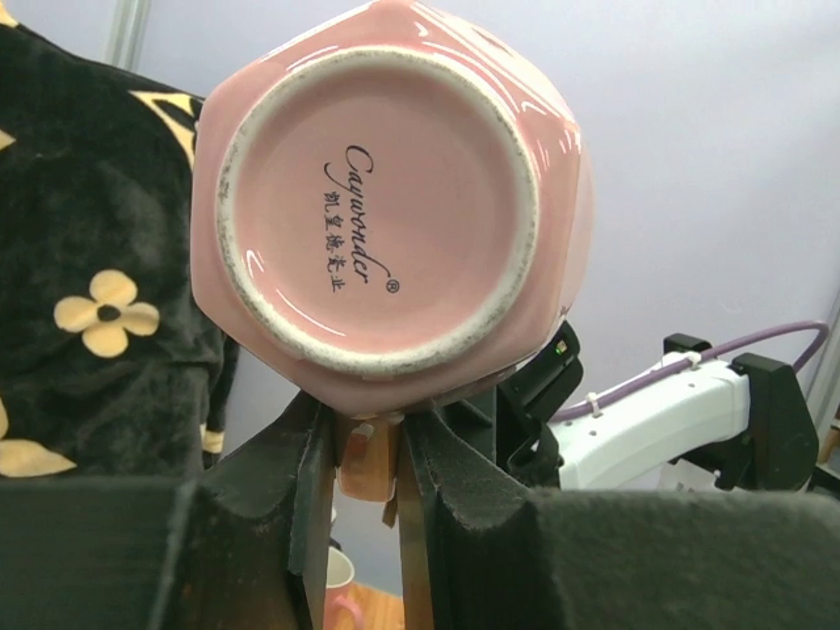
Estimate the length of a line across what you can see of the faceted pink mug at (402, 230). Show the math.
True span: about 6.1 cm
Opposite edges: (266, 57), (512, 369)
Apparent span = sqrt((512 - 266)^2 + (369 - 57)^2) = 397 px
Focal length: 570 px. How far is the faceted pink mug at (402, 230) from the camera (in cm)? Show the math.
Depth = focal length * true span / apparent span = 570 * 6.1 / 397 = 8.8 cm
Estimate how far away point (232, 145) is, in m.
0.082
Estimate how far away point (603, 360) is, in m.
0.773
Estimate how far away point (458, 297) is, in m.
0.086
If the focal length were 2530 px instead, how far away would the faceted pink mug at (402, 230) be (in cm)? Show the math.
Depth = focal length * true span / apparent span = 2530 * 6.1 / 397 = 38.9 cm
